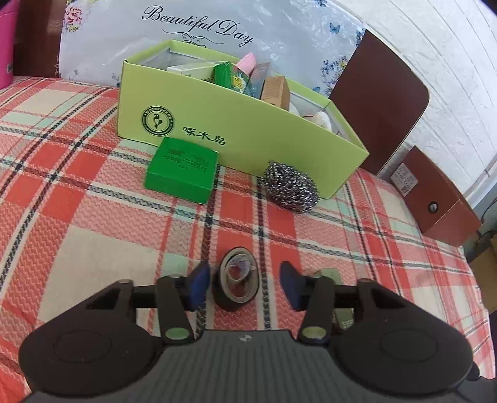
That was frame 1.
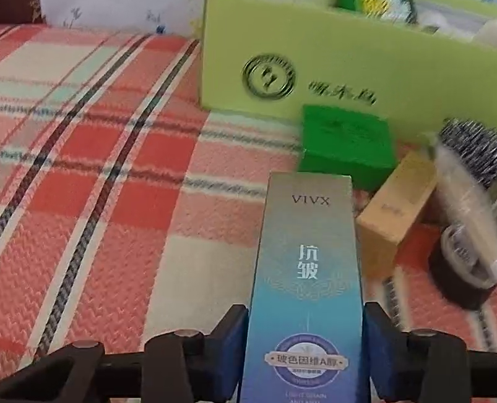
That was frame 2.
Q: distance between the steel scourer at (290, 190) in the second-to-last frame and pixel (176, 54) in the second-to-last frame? approximately 0.264 metres
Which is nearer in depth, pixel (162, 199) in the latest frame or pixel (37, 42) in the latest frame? pixel (162, 199) in the latest frame
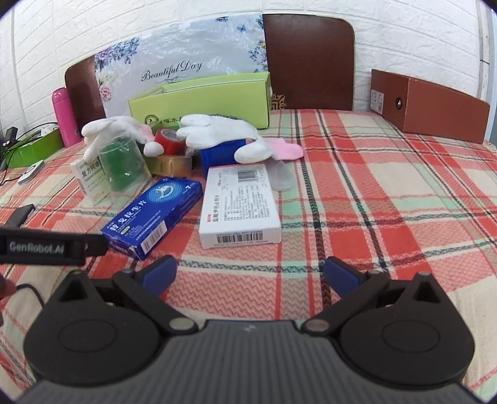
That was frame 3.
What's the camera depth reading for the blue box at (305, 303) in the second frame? approximately 0.134 metres
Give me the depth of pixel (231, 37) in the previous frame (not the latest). approximately 0.281 metres
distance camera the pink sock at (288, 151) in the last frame approximately 0.300 metres
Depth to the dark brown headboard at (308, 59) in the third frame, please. approximately 0.447 metres
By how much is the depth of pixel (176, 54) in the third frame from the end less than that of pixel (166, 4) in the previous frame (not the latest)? 0.139 metres
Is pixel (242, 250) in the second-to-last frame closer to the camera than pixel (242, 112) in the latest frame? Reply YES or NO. YES
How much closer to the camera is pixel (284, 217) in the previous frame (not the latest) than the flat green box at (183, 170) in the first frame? 0.033 metres
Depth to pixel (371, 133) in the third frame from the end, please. approximately 0.398 metres
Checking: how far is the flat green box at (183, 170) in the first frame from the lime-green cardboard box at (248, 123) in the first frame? approximately 0.077 metres
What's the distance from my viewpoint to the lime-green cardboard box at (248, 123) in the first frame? approximately 0.216 metres
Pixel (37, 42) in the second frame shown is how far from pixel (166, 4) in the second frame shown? approximately 0.133 metres
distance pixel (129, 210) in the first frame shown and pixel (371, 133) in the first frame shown approximately 0.432 metres
